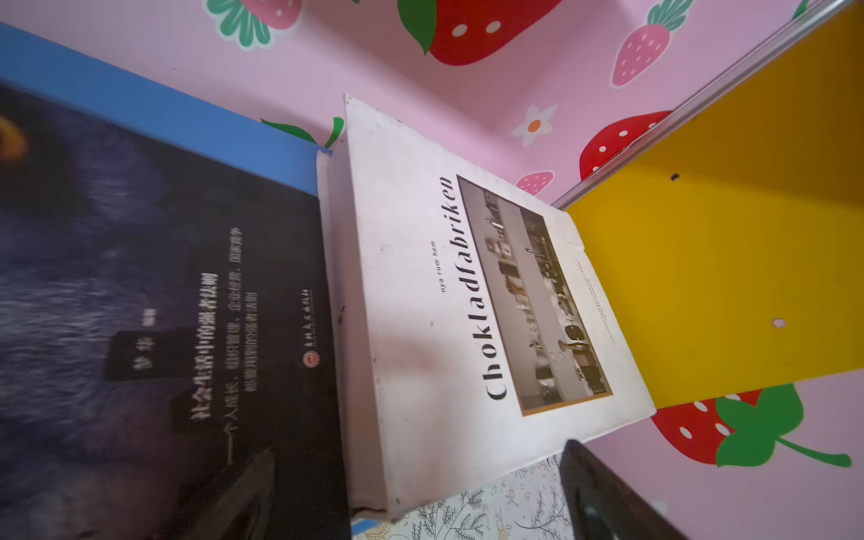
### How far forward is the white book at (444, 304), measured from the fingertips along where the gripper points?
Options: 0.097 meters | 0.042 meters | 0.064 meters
0.064 meters

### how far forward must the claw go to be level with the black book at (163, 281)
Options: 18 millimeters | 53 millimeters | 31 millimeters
31 millimeters

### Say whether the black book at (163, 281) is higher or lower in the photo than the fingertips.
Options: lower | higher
higher

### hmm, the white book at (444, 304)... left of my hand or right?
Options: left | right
right

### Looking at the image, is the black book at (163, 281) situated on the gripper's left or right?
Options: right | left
left

